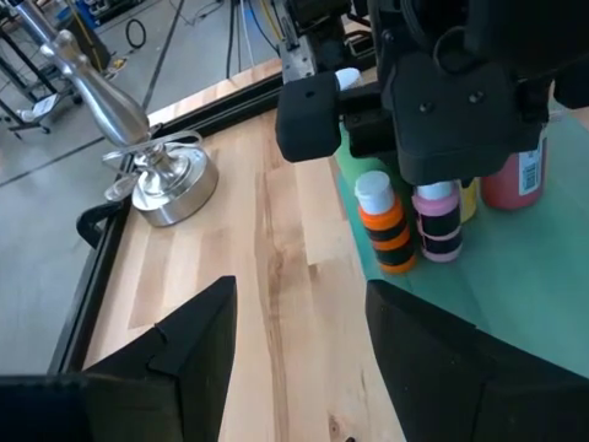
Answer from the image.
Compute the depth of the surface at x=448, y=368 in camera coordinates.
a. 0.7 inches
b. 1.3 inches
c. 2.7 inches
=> c
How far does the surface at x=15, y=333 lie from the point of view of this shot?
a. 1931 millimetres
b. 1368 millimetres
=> a
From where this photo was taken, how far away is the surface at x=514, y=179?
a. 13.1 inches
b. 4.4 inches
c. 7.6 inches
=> a
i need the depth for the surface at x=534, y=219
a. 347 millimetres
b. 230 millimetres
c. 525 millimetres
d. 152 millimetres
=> a
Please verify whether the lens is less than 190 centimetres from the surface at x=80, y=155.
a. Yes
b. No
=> b
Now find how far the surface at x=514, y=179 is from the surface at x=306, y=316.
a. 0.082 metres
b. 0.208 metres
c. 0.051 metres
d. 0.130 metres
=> b
